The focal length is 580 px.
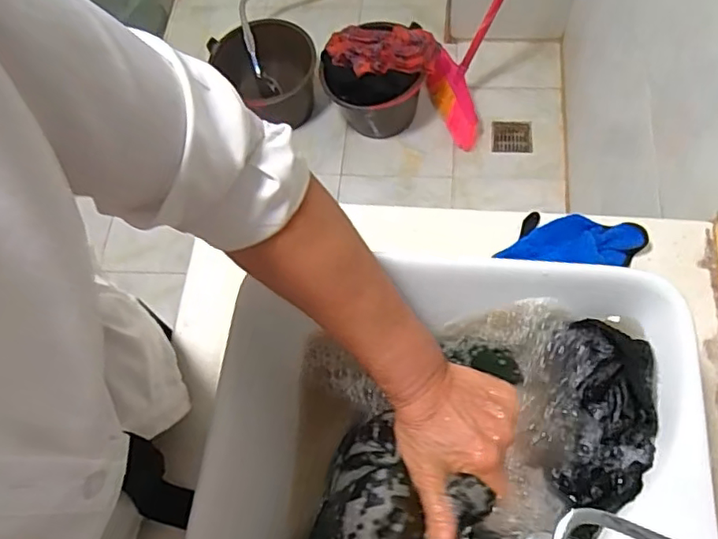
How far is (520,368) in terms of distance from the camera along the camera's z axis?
463 mm

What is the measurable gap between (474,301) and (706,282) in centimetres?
26.8

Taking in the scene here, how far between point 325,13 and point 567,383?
1.633 metres

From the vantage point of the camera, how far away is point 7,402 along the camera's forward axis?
0.248m

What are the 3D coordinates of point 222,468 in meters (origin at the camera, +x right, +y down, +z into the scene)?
(-0.122, 0.180, 0.541)

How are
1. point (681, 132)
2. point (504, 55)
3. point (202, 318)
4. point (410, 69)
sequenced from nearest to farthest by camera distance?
point (202, 318) < point (681, 132) < point (410, 69) < point (504, 55)

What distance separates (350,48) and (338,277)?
3.979ft

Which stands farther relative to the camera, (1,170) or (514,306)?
(514,306)

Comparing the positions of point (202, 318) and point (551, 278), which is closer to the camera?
point (551, 278)

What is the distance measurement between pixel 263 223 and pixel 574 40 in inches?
53.30

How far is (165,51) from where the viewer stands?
333 millimetres

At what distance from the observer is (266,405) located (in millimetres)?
544

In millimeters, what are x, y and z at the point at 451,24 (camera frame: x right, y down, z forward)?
(262, -689, 1620)

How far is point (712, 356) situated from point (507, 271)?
0.248 metres

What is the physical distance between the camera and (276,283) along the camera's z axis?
419mm

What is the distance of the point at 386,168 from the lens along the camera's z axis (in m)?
1.584

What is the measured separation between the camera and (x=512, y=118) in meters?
1.603

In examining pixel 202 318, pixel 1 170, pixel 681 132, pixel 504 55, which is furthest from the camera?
pixel 504 55

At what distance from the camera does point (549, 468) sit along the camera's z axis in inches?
17.02

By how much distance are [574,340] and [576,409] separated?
5.8 cm

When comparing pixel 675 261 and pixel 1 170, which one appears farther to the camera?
pixel 675 261

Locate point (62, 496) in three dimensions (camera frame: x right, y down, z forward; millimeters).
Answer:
(-124, 96, 260)

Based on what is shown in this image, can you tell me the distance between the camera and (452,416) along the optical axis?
436 mm
